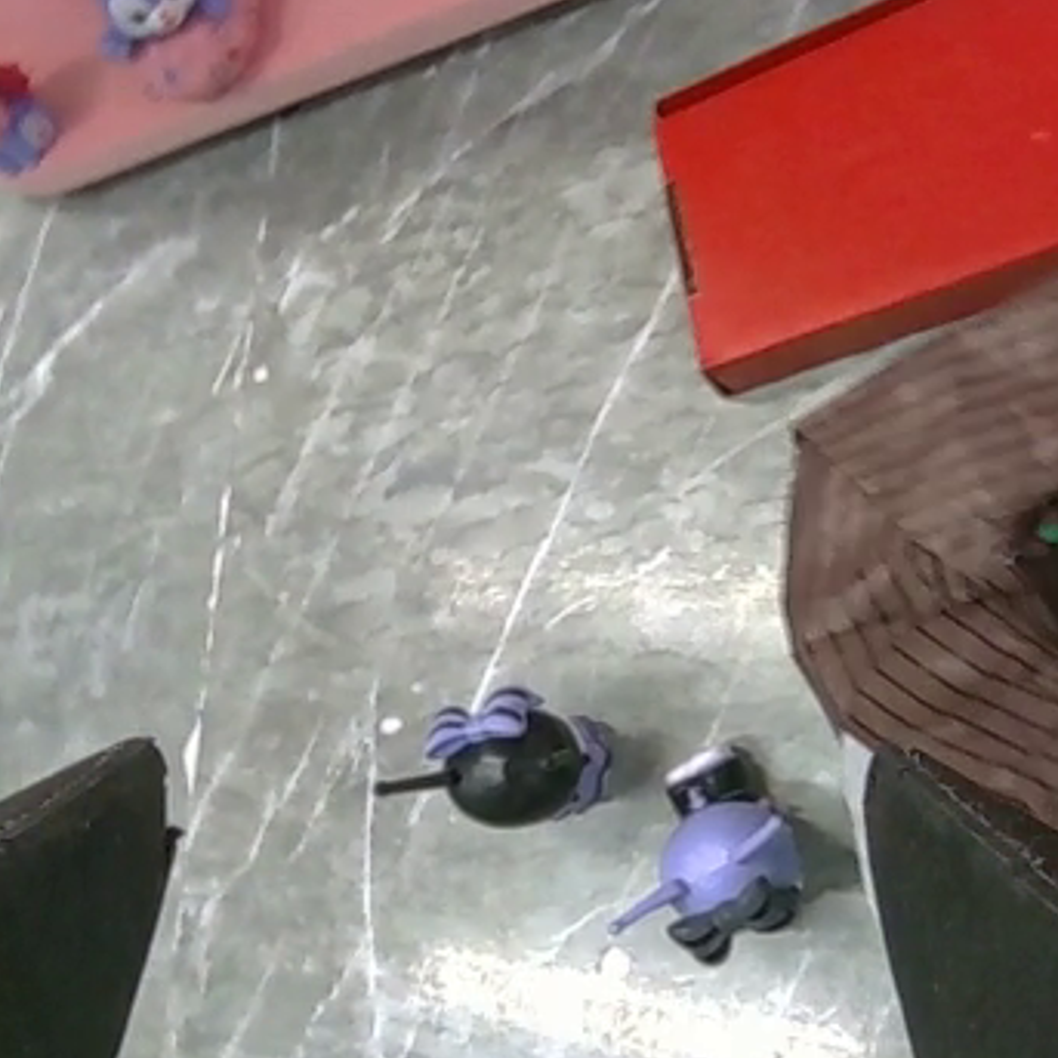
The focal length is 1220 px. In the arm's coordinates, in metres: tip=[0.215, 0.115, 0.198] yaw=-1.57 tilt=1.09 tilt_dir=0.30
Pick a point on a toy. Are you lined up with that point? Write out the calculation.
Toy: at (729, 868)
Spot straight below the gripper: (906, 782)
Offset right in the picture ~ -0.034 m
Offset up in the picture ~ -0.021 m
Picture right, in the arm's axes = (cos(yaw), sin(yaw)) = (cos(-1.57), sin(-1.57)) = (0.001, -1.000)
Picture up, in the arm's axes = (-sin(yaw), cos(yaw)) = (1.000, 0.001)
Move = offset right * picture right + offset up * picture up = -0.034 * (0.001, -1.000) + (-0.021) * (1.000, 0.001) = (-0.021, 0.034) m
New position = tip + move = (0.215, 0.115) + (-0.021, 0.034) = (0.194, 0.149) m
Distance to move = sqrt((-0.021)**2 + 0.034**2) = 0.040 m
Lined up (within 0.02 m)? 0.040 >= 0.02, so no
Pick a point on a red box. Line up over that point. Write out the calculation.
Red box: at (914, 158)
Spot straight below the gripper: (906, 782)
Offset right in the picture ~ 0.014 m
Offset up in the picture ~ 0.158 m
Picture right, in the arm's axes = (cos(yaw), sin(yaw)) = (cos(-1.57), sin(-1.57)) = (0.001, -1.000)
Picture up, in the arm's axes = (-sin(yaw), cos(yaw)) = (1.000, 0.001)
Move = offset right * picture right + offset up * picture up = 0.014 * (0.001, -1.000) + 0.158 * (1.000, 0.001) = (0.158, -0.014) m
New position = tip + move = (0.215, 0.115) + (0.158, -0.014) = (0.373, 0.101) m
Distance to move = sqrt(0.158**2 + (-0.014)**2) = 0.159 m
Lined up already (within 0.02 m)? 0.159 >= 0.02, so no
